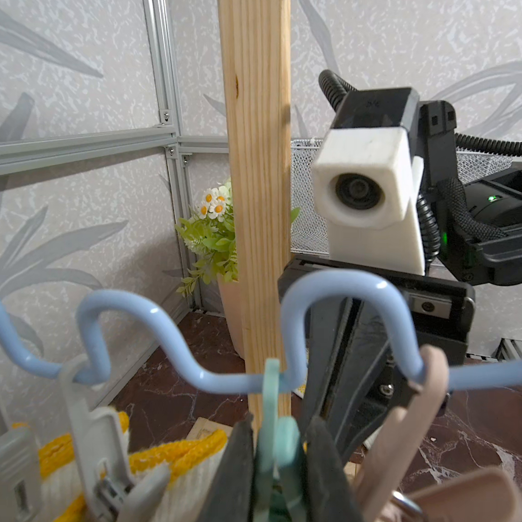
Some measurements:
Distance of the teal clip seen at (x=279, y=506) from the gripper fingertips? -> 3.1 cm
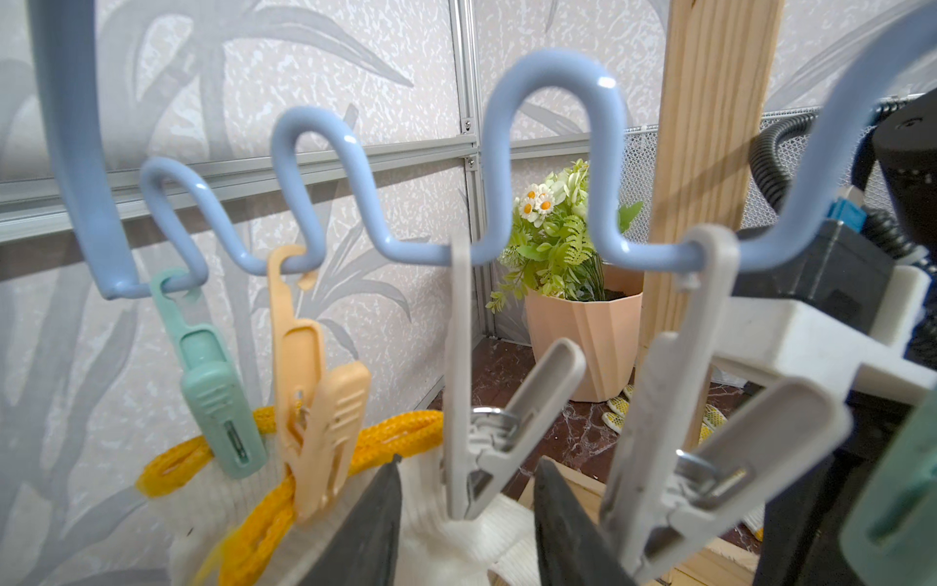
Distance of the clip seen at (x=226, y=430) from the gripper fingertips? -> 7.5 cm
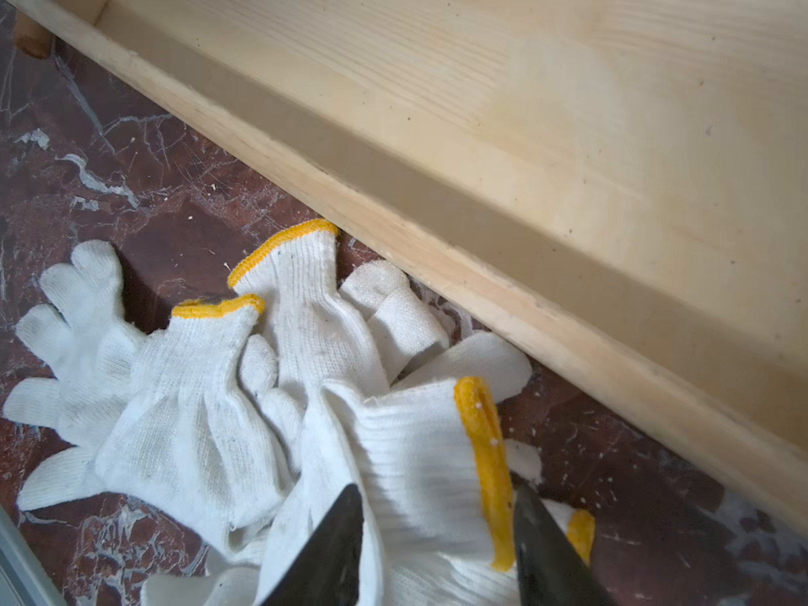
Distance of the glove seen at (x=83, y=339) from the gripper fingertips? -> 27.3 cm
